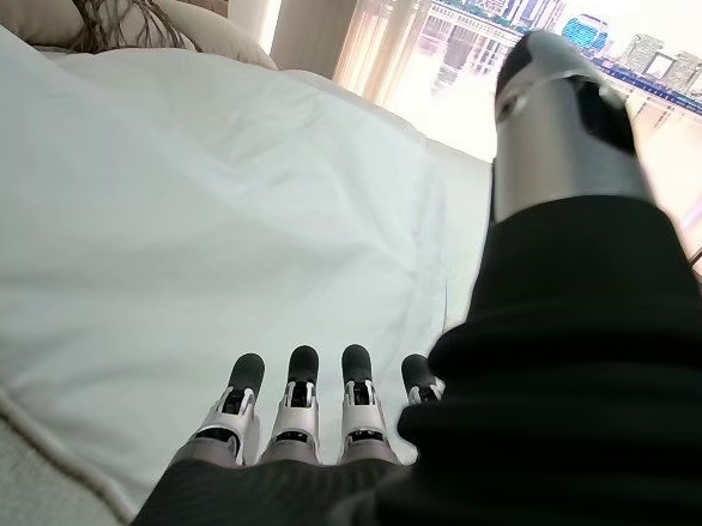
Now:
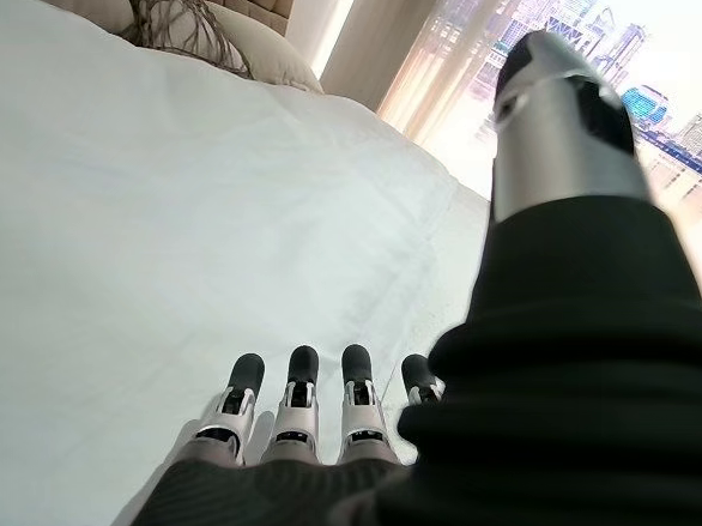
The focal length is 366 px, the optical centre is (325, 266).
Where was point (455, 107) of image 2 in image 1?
[407, 65]
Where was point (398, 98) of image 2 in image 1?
[350, 65]
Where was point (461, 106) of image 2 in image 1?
[413, 62]
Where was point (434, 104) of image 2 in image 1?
[386, 66]
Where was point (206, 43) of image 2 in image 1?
[158, 36]
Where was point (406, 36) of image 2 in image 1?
[347, 0]
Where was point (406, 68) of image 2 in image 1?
[353, 34]
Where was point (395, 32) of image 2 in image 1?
out of view
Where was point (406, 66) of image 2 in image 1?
[353, 31]
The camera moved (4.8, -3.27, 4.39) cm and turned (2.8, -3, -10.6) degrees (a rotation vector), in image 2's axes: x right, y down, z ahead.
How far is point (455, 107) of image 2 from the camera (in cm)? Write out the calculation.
In image 1: (407, 65)
Lens distortion: small
Without the rotation = (407, 65) rotated by (-2.8, 3, 10.6) degrees = (459, 105)
Disparity in x = 459 − 455 = 4 px, too small to triangulate
Depth by eye ≈ 276.2 cm
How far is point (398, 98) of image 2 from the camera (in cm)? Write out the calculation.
In image 1: (350, 65)
Lens distortion: small
Without the rotation = (350, 65) rotated by (-2.8, 3, 10.6) degrees = (403, 96)
Disparity in x = 403 − 398 = 5 px, too small to triangulate
Depth by eye ≈ 287.7 cm
